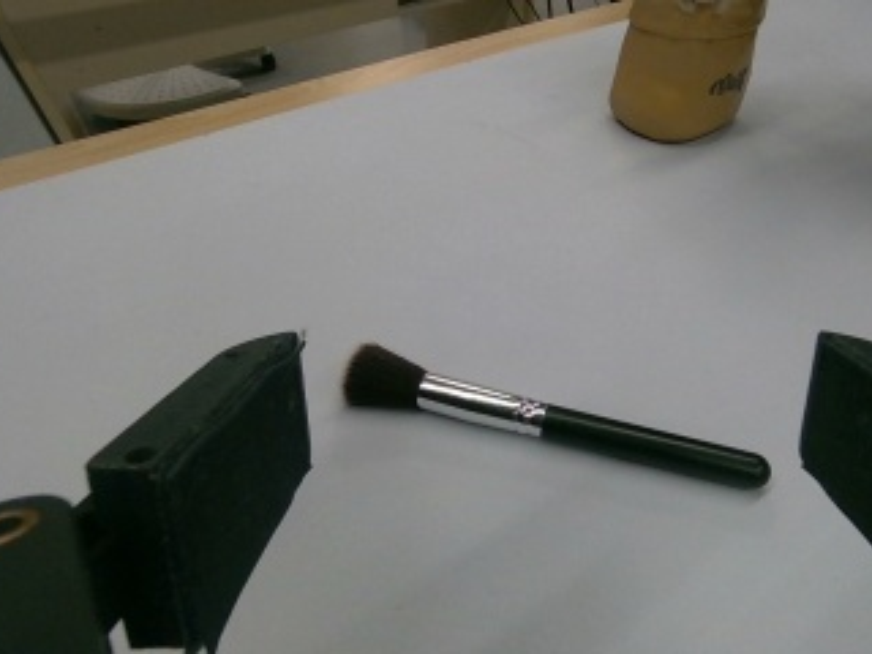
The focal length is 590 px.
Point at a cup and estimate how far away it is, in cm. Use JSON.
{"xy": [685, 72], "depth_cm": 32.6}
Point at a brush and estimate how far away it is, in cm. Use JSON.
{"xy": [557, 426], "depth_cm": 20.0}
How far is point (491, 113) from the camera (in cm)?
39.2
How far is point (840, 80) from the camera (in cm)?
41.9
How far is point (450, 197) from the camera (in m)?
0.318
